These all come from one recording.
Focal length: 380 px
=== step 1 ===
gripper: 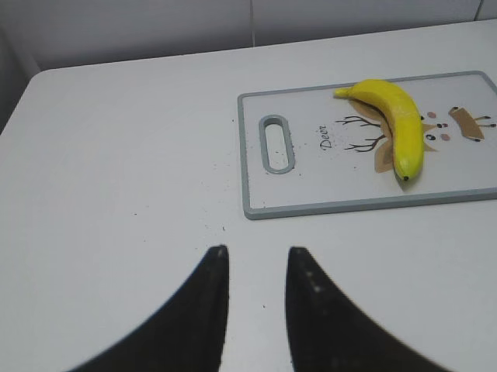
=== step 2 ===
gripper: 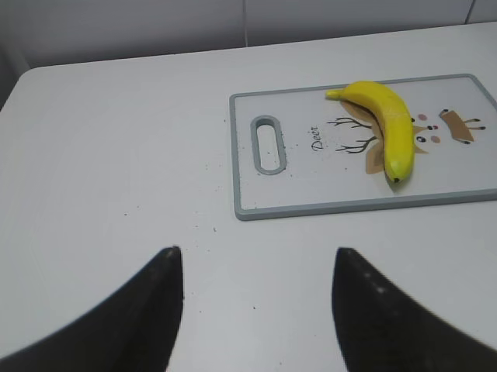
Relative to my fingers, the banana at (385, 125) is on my right.
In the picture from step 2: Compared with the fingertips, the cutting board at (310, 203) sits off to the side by 6.5 centimetres to the right.
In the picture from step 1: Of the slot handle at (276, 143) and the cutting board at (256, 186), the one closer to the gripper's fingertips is the cutting board.
